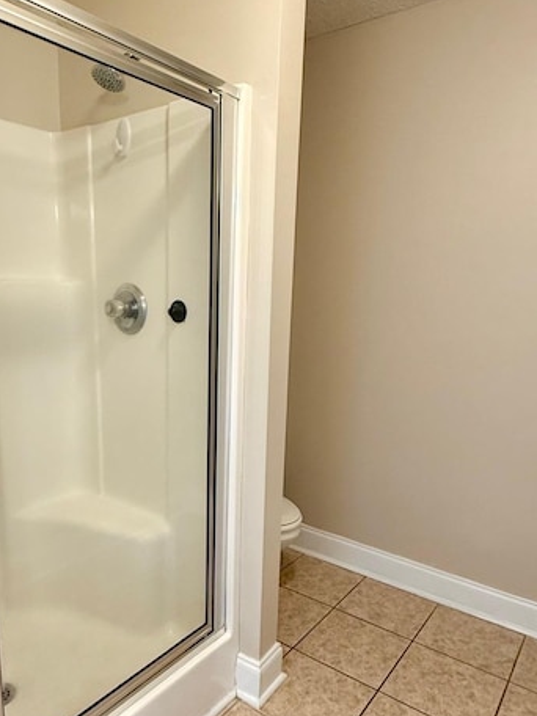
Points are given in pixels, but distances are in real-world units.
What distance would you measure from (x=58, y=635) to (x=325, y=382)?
1443 millimetres

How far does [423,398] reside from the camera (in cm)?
215

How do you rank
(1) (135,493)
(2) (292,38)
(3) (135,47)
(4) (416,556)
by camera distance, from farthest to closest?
(4) (416,556), (1) (135,493), (2) (292,38), (3) (135,47)

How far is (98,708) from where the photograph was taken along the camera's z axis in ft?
3.92

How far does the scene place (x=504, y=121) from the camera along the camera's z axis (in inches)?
75.9

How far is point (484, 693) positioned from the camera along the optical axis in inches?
65.4

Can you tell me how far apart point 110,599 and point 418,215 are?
176 centimetres

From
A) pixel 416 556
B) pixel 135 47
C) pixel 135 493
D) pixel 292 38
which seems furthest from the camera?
pixel 416 556

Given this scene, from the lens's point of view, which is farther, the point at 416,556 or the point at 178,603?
the point at 416,556

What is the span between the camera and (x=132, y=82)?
1.44 meters

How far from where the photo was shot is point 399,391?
2194 millimetres

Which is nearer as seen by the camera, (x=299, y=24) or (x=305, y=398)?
(x=299, y=24)

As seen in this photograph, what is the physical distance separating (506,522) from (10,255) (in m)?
2.00

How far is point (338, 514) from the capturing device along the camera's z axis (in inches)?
94.2

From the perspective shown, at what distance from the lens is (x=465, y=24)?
1.97m

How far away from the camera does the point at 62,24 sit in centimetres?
109

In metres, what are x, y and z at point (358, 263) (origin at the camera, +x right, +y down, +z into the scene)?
(0.35, -0.37, 2.25)

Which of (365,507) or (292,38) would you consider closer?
(292,38)

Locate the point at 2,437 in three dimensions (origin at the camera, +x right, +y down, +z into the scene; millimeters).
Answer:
(-911, 276, 1708)

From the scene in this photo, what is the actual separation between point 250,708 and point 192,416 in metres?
0.91

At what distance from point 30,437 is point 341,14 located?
1.94m

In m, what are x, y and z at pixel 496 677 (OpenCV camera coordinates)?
(0.74, 1.06, 1.74)

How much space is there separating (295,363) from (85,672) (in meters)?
1.51
